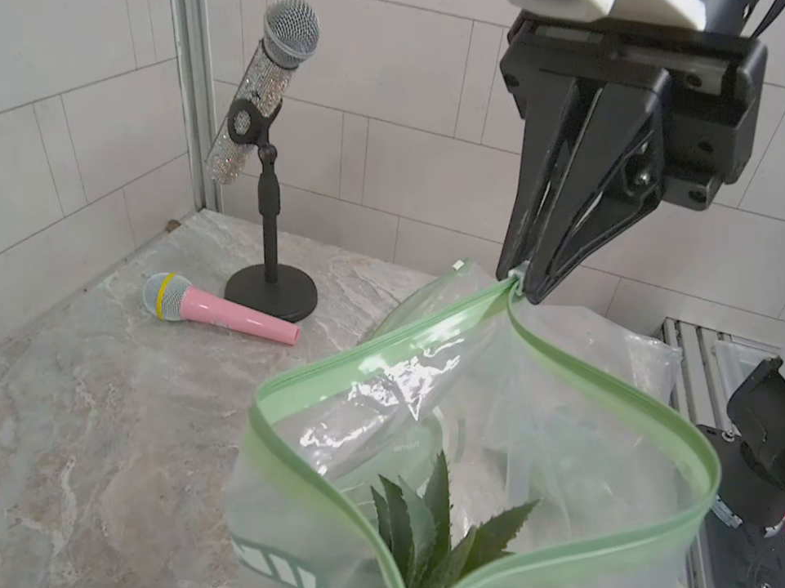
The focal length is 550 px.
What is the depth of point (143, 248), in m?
0.762
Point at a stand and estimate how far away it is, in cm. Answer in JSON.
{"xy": [269, 287], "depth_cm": 68.3}
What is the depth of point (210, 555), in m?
0.431
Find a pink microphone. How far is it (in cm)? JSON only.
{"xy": [171, 296], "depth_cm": 60.7}
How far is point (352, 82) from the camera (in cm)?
73.5
